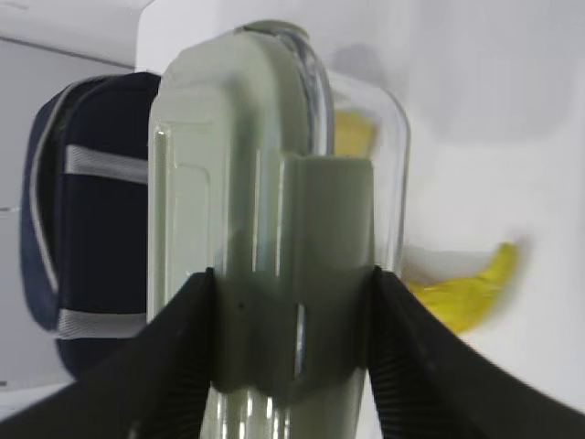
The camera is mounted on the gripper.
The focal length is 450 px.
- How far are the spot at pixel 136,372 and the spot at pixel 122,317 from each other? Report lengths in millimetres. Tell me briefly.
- Somewhere around 309 millimetres.
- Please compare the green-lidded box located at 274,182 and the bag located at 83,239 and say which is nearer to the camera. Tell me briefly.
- That's the green-lidded box.
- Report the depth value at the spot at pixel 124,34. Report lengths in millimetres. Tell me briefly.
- Somewhere near 980 millimetres.
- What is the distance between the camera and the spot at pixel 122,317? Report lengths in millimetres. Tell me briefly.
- 355 millimetres from the camera.
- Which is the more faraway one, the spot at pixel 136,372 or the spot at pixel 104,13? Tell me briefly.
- The spot at pixel 104,13 is deeper.
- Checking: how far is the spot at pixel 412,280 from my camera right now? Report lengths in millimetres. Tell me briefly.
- It's about 333 millimetres away.
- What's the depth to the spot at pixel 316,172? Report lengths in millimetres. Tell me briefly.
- The spot at pixel 316,172 sits about 99 millimetres away.
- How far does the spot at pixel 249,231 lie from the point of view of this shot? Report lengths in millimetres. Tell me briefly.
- It's about 105 millimetres away.
